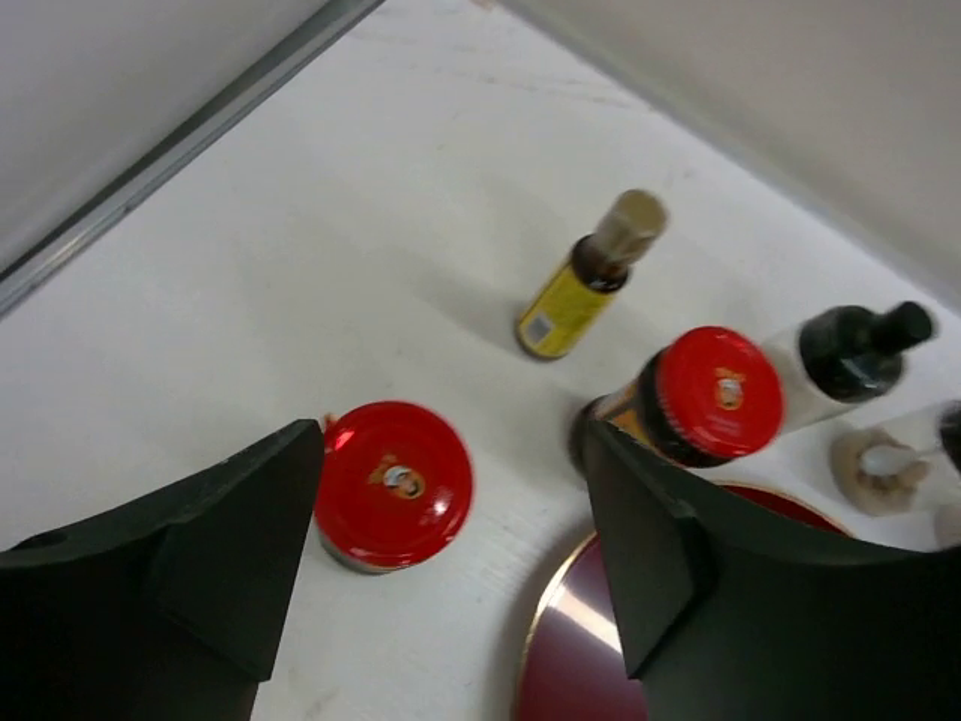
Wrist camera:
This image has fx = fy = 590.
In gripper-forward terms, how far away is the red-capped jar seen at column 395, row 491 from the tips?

25 mm

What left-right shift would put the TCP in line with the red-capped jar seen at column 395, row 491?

left by 24 mm

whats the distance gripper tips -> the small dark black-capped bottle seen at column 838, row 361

286 mm

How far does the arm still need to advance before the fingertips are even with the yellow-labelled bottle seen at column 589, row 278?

158 mm

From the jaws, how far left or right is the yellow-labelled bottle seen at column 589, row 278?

right by 70 mm

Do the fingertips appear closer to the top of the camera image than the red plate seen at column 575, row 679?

yes

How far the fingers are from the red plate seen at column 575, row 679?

262 mm

